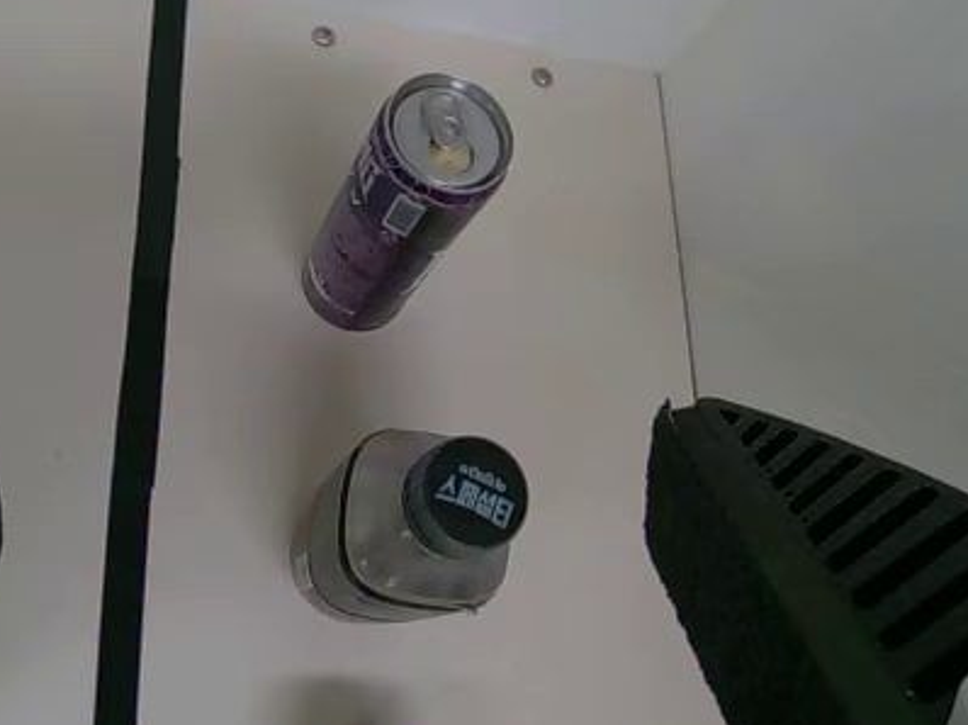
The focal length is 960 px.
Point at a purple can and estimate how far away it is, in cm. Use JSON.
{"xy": [434, 156], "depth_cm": 37.7}
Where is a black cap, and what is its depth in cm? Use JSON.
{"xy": [468, 492], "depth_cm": 31.8}
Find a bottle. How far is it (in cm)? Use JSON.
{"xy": [407, 529], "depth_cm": 33.0}
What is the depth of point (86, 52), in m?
0.515
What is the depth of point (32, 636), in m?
0.416
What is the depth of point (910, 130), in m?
0.429
